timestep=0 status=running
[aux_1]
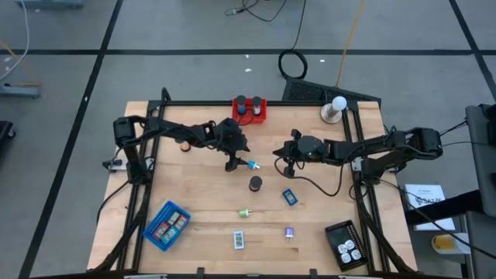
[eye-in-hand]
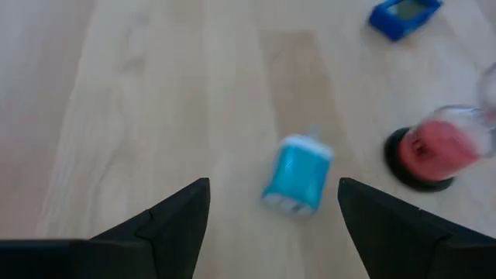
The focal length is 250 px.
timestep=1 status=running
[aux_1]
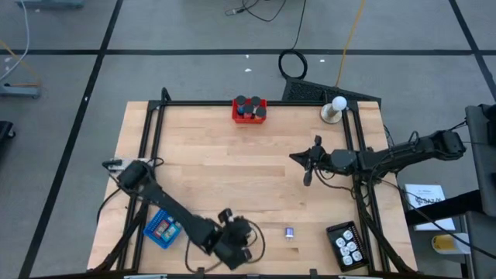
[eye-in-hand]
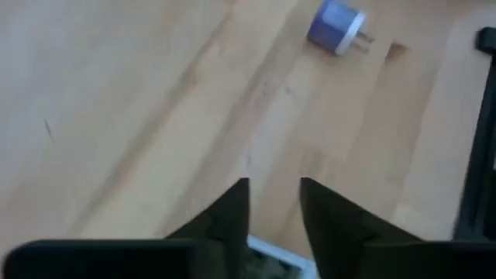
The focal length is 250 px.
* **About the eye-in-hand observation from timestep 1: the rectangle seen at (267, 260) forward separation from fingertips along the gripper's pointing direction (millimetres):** 19
